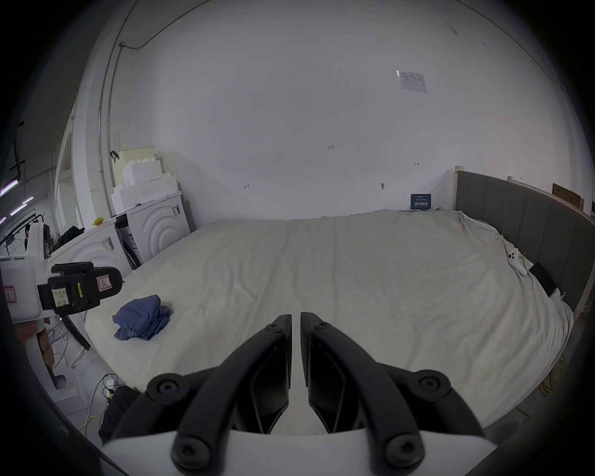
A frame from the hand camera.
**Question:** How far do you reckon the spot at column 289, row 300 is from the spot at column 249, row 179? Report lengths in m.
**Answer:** 1.038m

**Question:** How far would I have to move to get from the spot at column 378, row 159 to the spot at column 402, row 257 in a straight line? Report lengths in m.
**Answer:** 0.771m

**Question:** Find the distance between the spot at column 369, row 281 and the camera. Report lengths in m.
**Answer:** 0.500m

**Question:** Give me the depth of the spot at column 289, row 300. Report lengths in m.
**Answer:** 0.479m

